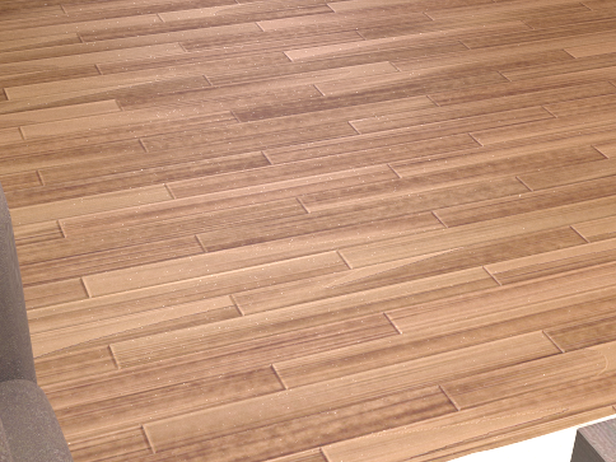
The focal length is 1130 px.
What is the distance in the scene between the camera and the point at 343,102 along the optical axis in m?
3.26

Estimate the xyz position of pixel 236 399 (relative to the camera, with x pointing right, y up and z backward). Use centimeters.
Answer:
(-14, -32, -214)

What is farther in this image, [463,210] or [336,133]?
[336,133]

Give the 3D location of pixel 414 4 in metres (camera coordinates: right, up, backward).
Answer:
(0.37, 0.78, -3.95)

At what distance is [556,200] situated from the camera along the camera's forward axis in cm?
281

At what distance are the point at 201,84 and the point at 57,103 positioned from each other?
0.42 m

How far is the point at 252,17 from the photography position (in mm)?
3805

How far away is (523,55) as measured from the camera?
3.59 m

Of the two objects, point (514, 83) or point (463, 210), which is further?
point (514, 83)

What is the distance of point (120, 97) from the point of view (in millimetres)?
3256

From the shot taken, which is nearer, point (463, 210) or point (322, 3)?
point (463, 210)

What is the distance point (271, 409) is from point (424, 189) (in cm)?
93

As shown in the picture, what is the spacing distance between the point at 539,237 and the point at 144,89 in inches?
50.2

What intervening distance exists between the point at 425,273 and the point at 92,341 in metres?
0.75

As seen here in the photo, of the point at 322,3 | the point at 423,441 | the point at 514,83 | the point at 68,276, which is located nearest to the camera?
the point at 423,441

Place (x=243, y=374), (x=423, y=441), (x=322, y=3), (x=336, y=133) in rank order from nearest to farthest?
(x=423, y=441) → (x=243, y=374) → (x=336, y=133) → (x=322, y=3)

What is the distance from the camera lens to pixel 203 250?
258 centimetres

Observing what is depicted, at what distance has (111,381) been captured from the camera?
2178 mm

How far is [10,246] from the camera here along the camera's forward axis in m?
1.29

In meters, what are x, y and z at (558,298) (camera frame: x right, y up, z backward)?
(0.55, -0.15, -2.45)

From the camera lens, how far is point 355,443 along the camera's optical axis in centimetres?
204

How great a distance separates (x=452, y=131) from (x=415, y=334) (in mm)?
947

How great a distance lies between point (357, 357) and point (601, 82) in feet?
5.18
